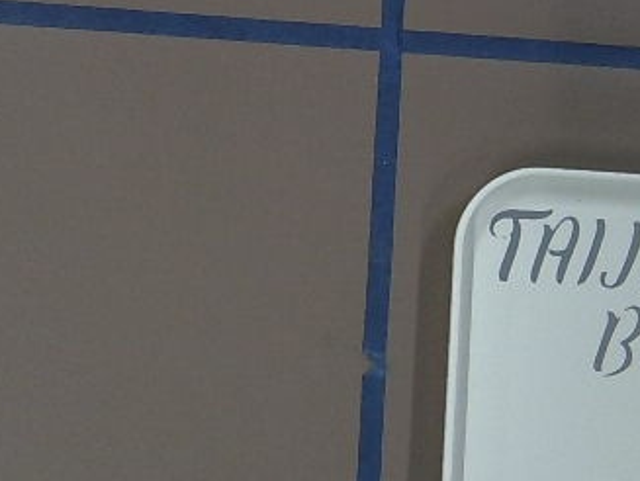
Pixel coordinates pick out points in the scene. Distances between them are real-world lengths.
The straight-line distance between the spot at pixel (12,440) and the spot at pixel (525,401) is 21 centimetres.
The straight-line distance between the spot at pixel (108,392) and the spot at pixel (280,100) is 14 centimetres.
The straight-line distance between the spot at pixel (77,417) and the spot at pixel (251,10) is 18 centimetres.
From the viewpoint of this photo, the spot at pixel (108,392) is 37 centimetres away.
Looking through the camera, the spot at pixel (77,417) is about 37 centimetres away.
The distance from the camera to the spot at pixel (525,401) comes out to 39 centimetres.
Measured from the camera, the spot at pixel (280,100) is 38 centimetres away.
